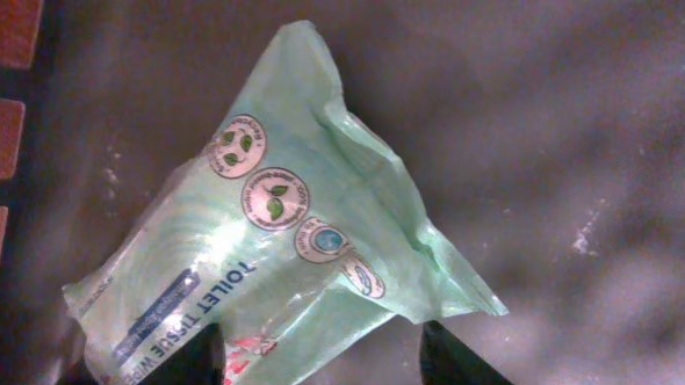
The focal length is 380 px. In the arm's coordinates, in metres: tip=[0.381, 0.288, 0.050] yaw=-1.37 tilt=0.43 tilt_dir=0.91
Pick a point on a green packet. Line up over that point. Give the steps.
Green packet: at (286, 247)
Spot straight below the gripper: (324, 337)
Gap right in the picture ≈ -0.006 m
Gap up in the picture ≈ 0.026 m
Picture right, in the arm's axes = (cos(yaw), sin(yaw)) = (cos(-1.37), sin(-1.37)) = (0.199, -0.980)
Picture up, in the arm's axes = (-sin(yaw), cos(yaw)) = (0.980, 0.199)
Move = gap right · picture right + gap up · picture up = -0.006 · (0.199, -0.980) + 0.026 · (0.980, 0.199) = (0.024, 0.011) m
New position = tip + move = (0.381, 0.288) + (0.024, 0.011) = (0.405, 0.299) m
Length of the move = √(0.024² + 0.011²) = 0.026 m
Lined up already (within 0.02 m)? 0.026 ≥ 0.02, so no
